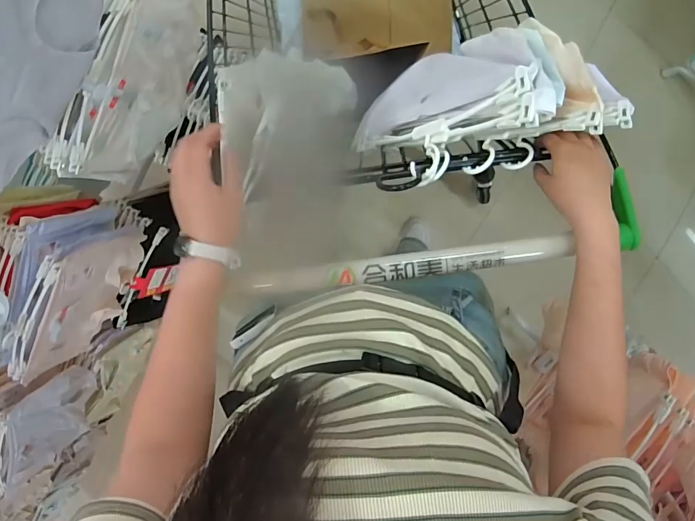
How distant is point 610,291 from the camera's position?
380 mm

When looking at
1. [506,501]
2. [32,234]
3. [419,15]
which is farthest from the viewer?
[419,15]

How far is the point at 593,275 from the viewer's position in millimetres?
386

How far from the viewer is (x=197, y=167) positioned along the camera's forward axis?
0.414 meters

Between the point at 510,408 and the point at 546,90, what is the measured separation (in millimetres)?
301

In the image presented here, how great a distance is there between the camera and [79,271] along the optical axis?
0.612 m

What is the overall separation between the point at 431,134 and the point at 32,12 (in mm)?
429

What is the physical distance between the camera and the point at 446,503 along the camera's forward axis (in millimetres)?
204

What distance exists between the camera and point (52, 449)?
86.7cm

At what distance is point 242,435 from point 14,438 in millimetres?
815

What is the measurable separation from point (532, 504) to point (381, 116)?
0.502 metres

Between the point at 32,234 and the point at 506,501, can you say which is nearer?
the point at 506,501

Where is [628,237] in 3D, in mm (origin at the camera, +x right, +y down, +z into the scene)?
(311, -26, 421)

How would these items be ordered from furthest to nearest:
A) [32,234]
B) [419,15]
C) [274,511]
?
[419,15] → [32,234] → [274,511]

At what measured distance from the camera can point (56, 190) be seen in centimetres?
68.7

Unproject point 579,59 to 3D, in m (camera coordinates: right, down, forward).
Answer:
(0.279, -0.234, 0.437)

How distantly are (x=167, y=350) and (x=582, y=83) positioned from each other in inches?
19.80

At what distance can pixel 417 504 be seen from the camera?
7.98 inches

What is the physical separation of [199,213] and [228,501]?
298 mm

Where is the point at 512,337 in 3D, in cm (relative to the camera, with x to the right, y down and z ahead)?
(54.0, 24.5, 137.2)

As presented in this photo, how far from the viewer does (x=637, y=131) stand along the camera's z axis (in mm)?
1207
